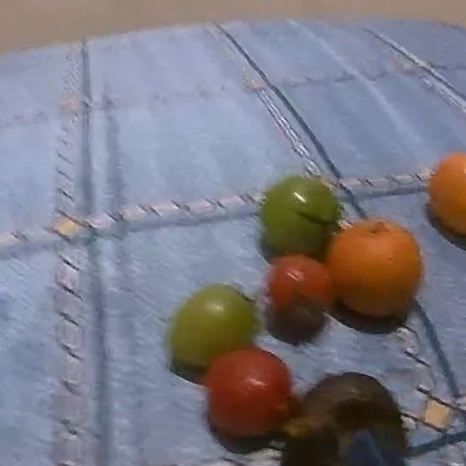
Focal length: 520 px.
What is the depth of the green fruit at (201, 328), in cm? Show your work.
Physical size ≈ 3.1 cm
Edge pixels: (168, 346), (252, 302)
Apparent size = √((252 - 168)² + (346 - 302)²) = 95 px
Depth = focal length · physical size / apparent size = 520 · 3.1 / 95 = 17.0 cm
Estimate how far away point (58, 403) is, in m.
0.174
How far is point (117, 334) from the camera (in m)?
0.193
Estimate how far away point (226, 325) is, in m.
0.167
